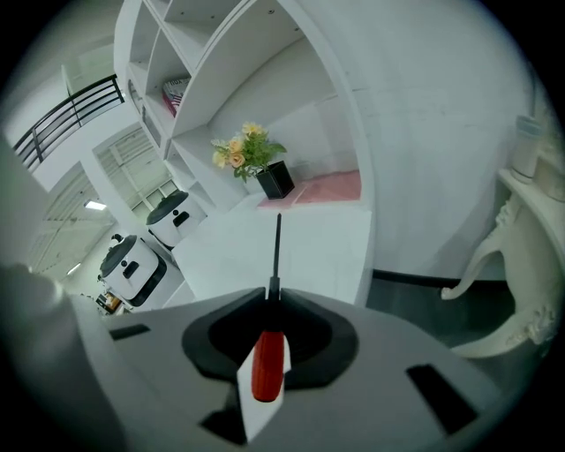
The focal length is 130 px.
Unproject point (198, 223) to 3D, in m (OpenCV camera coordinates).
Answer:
(-0.793, -0.032, 1.266)

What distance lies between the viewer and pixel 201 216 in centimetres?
130.1

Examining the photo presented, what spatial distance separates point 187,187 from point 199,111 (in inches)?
21.02

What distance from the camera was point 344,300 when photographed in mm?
169

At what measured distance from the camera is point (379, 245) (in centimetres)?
60.3

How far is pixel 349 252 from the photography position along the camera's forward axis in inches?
8.90

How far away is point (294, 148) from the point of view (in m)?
0.52

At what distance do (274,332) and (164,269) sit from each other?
1520 millimetres

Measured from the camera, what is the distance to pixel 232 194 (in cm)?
80.4

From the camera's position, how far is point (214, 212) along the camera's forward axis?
958mm

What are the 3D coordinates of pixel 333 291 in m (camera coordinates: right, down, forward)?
(0.092, 0.103, 0.188)

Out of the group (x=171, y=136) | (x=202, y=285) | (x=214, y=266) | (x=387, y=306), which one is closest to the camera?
(x=202, y=285)

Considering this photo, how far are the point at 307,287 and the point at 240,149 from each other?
1.134 feet

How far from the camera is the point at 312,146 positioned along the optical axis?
0.47 m

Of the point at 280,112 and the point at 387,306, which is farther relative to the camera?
the point at 387,306

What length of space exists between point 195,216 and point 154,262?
619mm

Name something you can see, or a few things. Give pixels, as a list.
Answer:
- screwdriver (269, 363)

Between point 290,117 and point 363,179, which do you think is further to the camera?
point 290,117
